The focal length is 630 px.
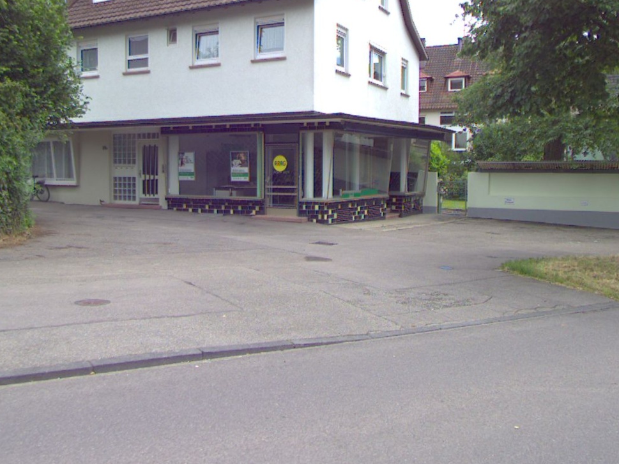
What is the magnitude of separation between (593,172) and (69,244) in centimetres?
1824

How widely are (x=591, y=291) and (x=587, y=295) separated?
1.19 feet

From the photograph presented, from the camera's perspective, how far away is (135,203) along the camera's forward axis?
65.2ft

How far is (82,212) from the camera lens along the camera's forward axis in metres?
17.5

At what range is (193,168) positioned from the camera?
70.6 feet

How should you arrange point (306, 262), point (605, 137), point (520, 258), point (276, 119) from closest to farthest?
1. point (306, 262)
2. point (520, 258)
3. point (276, 119)
4. point (605, 137)

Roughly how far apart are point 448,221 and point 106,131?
1142 centimetres

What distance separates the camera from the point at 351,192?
19.1 m

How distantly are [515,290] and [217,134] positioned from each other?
50.9 ft

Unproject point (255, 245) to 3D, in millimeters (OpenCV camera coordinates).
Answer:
(-1060, 243, 11969)

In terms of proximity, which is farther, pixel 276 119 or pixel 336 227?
pixel 276 119

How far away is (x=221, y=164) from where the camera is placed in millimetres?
22399

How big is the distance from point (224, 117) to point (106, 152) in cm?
551

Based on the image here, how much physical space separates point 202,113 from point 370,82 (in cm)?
733

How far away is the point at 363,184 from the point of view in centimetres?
2259

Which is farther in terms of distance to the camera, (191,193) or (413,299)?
(191,193)

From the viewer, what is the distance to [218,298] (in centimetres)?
744

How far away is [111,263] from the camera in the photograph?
9.23 m

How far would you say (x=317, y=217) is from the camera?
703 inches

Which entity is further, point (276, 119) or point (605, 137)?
point (605, 137)

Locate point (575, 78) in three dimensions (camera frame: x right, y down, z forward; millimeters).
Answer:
(5055, -2864, 12764)

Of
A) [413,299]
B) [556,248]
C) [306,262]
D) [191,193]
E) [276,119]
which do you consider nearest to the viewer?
[413,299]

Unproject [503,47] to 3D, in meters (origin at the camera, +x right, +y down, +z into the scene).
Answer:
(3.63, -3.39, 12.38)
